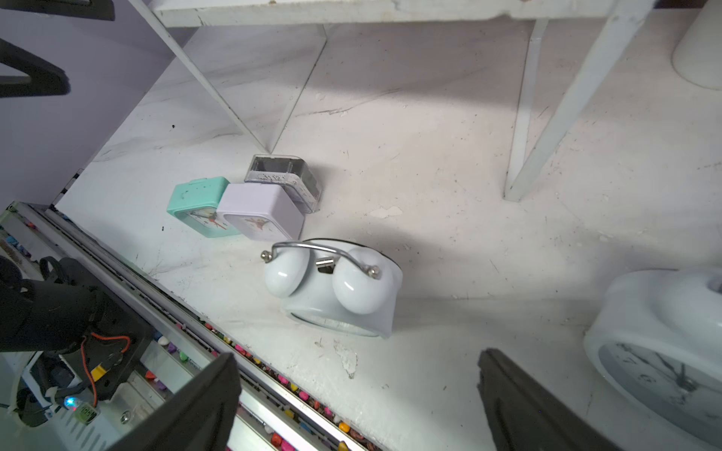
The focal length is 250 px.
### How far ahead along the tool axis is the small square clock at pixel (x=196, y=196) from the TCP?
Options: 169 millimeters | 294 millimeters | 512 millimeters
169 millimeters

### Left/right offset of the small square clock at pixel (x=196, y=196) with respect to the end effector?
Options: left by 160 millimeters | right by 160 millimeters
left by 160 millimeters

